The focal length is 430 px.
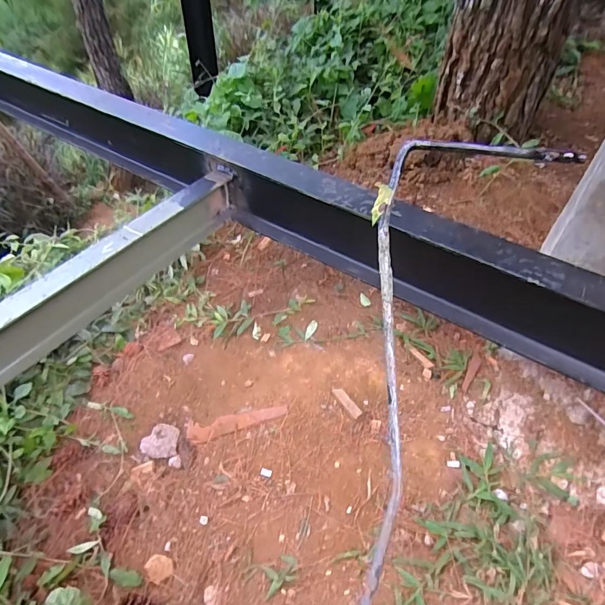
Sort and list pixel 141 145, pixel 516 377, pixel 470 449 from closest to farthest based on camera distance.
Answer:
1. pixel 470 449
2. pixel 516 377
3. pixel 141 145

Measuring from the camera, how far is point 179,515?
0.740 metres

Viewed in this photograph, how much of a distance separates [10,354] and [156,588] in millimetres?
432

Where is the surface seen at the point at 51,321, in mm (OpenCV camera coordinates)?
(-424, 33, 728)

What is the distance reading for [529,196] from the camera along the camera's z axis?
47.75 inches

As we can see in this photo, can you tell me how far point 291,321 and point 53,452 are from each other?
0.546 meters

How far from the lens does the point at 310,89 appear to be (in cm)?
161.4

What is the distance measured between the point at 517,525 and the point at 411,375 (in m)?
0.301

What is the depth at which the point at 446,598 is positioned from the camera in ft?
1.964

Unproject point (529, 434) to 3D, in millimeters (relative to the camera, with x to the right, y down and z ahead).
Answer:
(397, 231, 753)

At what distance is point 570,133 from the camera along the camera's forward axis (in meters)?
1.461

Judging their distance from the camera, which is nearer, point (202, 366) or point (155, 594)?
point (155, 594)

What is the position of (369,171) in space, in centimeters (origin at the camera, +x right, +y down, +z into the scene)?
(20.4, -40.0, 131.4)

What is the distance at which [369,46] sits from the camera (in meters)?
1.905

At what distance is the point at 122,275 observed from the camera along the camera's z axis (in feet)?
2.658

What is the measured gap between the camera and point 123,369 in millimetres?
967

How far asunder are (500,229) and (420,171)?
0.270 m

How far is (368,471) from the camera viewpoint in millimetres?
739

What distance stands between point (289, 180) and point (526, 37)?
0.812 m

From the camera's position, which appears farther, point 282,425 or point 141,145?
point 141,145

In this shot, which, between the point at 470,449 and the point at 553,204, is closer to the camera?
the point at 470,449

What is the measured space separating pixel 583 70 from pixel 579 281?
174.5cm

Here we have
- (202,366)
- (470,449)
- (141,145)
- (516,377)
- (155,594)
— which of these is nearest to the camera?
(155,594)
